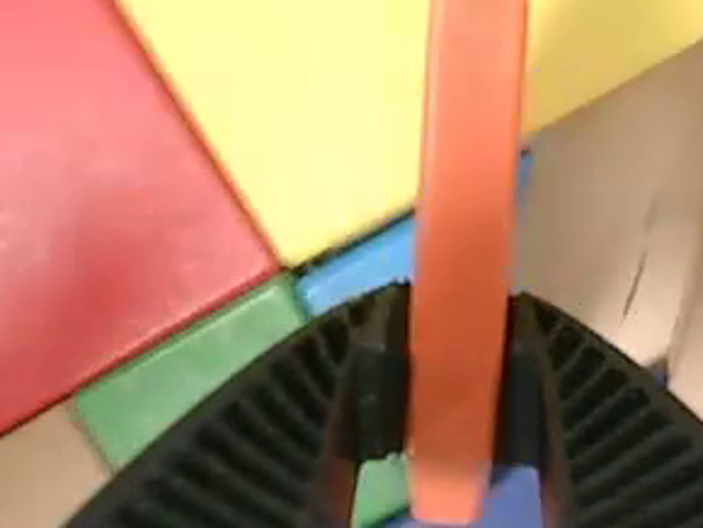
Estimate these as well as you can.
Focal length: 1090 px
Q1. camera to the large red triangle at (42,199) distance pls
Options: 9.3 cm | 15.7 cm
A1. 15.7 cm

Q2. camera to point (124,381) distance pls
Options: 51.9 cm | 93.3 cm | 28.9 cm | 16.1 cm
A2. 16.1 cm

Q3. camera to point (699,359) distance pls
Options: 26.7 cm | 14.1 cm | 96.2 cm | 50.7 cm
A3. 14.1 cm

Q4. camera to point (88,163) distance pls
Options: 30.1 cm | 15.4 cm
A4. 15.4 cm

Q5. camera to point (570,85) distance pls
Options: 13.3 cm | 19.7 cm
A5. 13.3 cm

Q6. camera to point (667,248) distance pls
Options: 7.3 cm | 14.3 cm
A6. 14.3 cm

